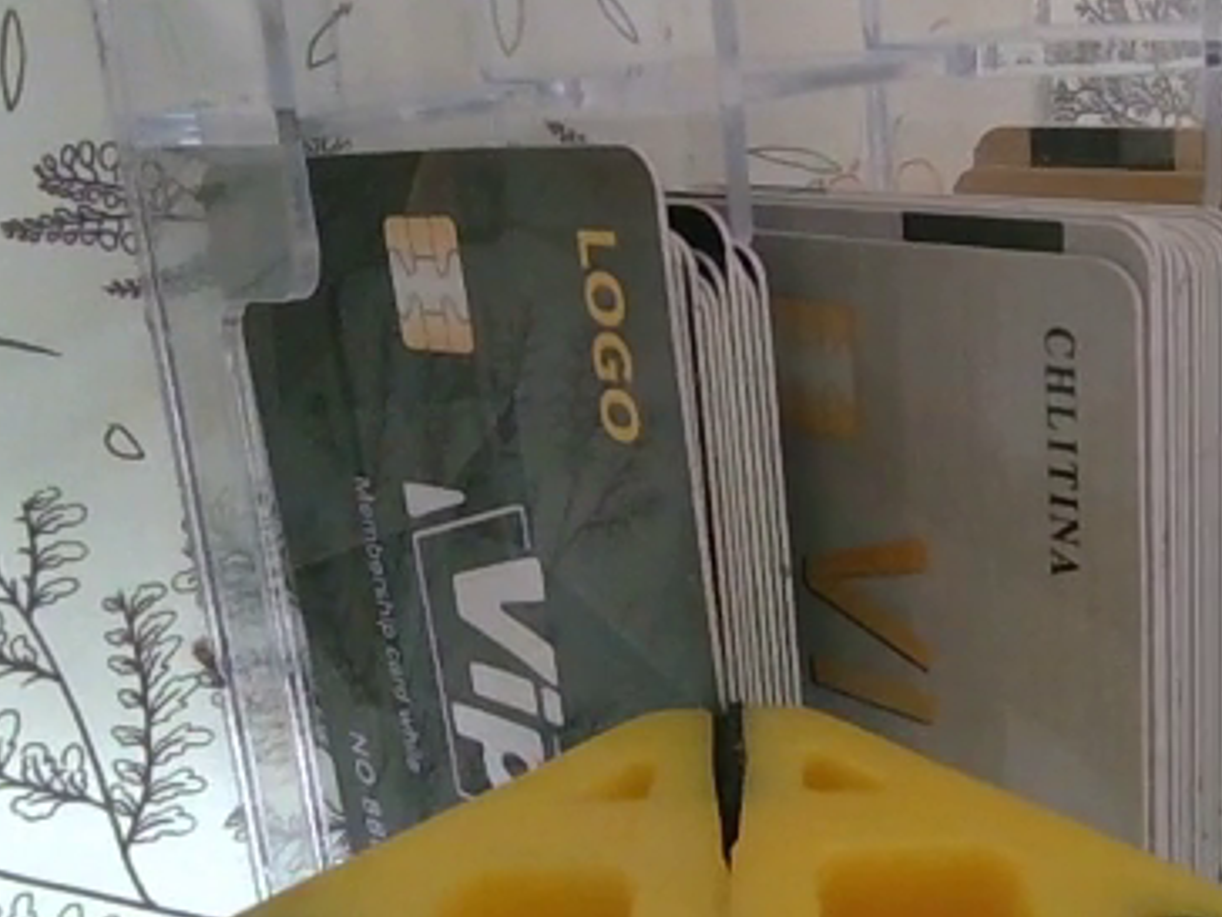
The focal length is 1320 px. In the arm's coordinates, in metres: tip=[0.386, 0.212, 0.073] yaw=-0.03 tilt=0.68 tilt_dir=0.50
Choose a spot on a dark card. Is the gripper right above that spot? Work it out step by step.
Dark card: at (515, 448)
Spot straight below the gripper: (408, 565)
Gap right in the image ≈ -0.008 m (measured parallel to the ground, though from here the point appears right of the landing spot)
Gap up in the image ≈ 0.023 m
Image right, in the arm's axes = (cos(yaw), sin(yaw)) = (cos(-0.03), sin(-0.03)) = (1.000, -0.030)
Image up, in the arm's axes = (-sin(yaw), cos(yaw)) = (0.030, 1.000)
Move = gap right · image right + gap up · image up = -0.008 · (1.000, -0.030) + 0.023 · (0.030, 1.000) = (-0.007, 0.023) m
New position = tip + move = (0.386, 0.212) + (-0.007, 0.023) = (0.379, 0.235) m
Distance to move = √((-0.007)² + 0.023²) = 0.024 m
Lined up (within 0.02 m)? 0.024 ≥ 0.02, so no
